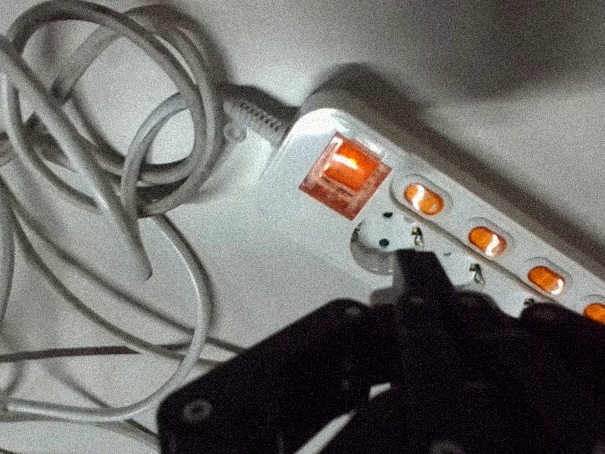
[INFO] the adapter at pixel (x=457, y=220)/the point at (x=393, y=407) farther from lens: adapter at pixel (x=457, y=220)
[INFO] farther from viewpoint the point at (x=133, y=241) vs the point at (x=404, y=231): point at (x=404, y=231)
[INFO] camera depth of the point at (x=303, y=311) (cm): 32.4
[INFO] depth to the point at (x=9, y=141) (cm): 27.0
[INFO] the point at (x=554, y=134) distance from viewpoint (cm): 24.1
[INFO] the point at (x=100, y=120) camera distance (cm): 27.4
